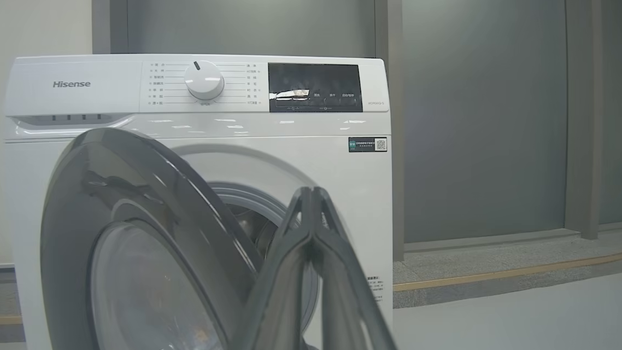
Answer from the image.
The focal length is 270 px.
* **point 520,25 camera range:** 5.2 ft
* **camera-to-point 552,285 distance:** 4.5 ft
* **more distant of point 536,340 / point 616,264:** point 616,264
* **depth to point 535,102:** 5.5 ft
